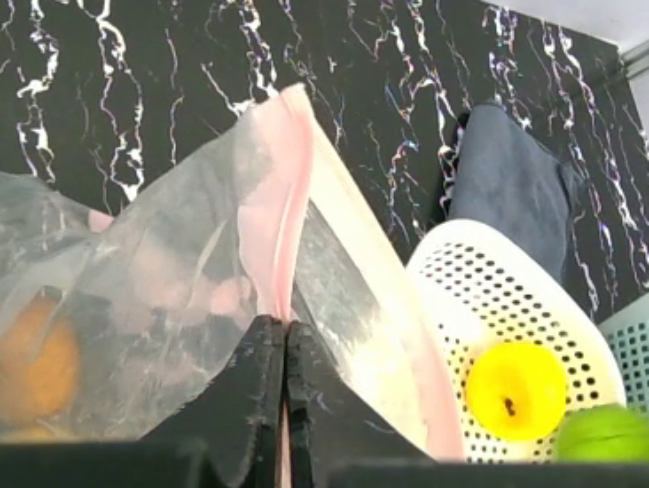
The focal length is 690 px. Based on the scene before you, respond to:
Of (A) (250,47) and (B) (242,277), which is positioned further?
(A) (250,47)

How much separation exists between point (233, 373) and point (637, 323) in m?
0.621

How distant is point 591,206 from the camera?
2.619 ft

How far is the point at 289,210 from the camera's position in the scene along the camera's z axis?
6.48 inches

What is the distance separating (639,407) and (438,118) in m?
0.327

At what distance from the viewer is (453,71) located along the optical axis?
0.733 metres

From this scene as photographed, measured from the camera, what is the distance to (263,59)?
0.590 metres

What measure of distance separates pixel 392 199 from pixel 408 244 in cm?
4.2

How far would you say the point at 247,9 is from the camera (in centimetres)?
59.8

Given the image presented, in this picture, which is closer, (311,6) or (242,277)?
(242,277)

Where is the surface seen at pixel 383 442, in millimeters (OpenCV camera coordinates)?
(7, 24, 83)

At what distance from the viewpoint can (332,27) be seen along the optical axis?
651mm

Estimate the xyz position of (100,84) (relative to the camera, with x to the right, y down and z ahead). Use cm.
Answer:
(-16.3, -11.6, 49.5)

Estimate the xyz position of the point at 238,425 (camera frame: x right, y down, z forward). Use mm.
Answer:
(-11, 23, 88)

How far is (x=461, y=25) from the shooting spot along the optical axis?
2.521ft

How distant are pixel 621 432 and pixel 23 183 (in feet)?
1.370

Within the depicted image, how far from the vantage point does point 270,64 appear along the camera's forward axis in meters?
0.593

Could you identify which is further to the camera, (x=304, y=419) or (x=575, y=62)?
(x=575, y=62)

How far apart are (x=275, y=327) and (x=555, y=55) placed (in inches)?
32.20

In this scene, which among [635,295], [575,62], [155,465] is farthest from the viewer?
[575,62]

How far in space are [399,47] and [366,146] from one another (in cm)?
13.6

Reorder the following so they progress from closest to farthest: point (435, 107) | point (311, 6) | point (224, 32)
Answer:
point (224, 32) < point (311, 6) < point (435, 107)

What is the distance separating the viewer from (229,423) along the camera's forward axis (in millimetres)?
88
